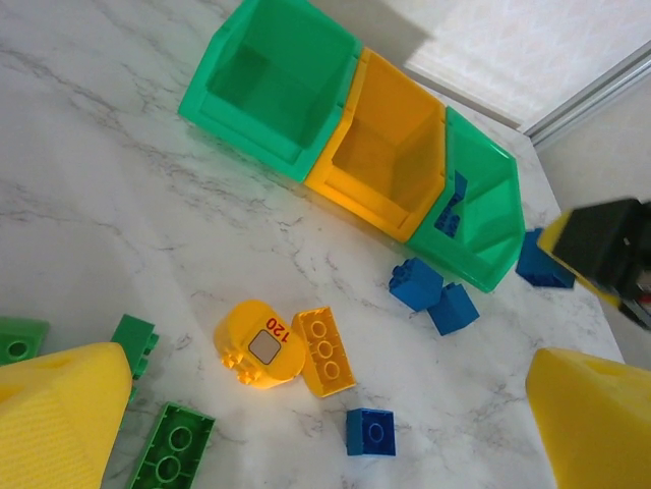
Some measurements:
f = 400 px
If the small blue square brick at (455, 311) were knocked straight sideways toward the closer of the photo's left and right edges, which edge would it head for, left or right?
(1) left (2) right
(2)
If the small blue square brick at (455, 311) were slid right in the camera's view with the gripper held still, would the two get closer?
(1) no (2) yes
(1)
